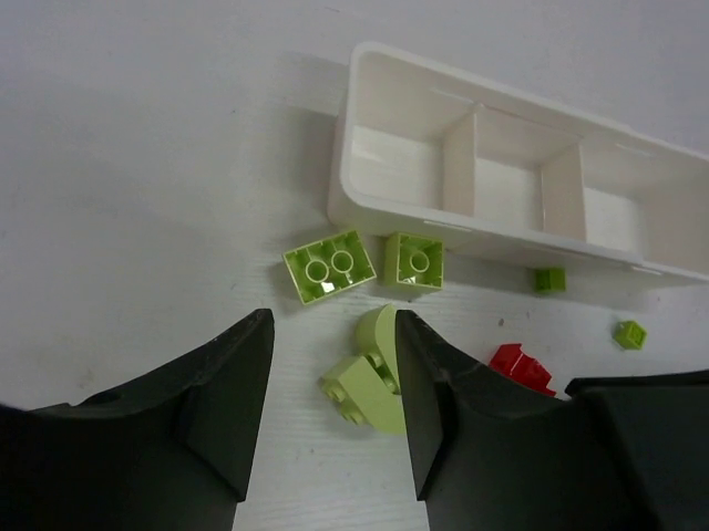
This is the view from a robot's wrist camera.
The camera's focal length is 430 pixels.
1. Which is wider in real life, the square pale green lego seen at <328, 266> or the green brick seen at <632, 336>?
square pale green lego
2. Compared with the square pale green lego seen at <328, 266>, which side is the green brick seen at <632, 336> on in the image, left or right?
right
